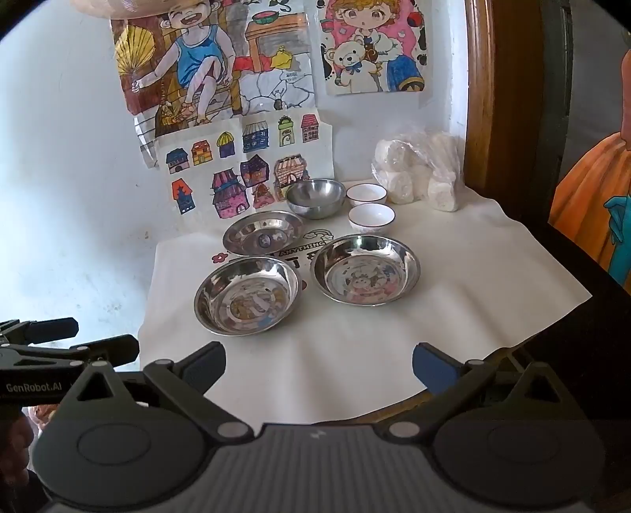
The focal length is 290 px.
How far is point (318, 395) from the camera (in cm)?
32.2
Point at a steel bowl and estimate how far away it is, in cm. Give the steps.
Position in the image: (355, 269)
Endpoints: (311, 265), (419, 275)
Apparent span = sqrt((419 - 311)^2 + (275 - 265)^2) = 108 px
Actual span: about 16.6 cm
Distance = focal length * actual span / apparent span = 290 * 16.6 / 108 = 44.6 cm
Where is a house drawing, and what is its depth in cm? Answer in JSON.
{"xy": [231, 198], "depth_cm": 61.9}
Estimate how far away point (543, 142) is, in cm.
56.6
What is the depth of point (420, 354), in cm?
11.5
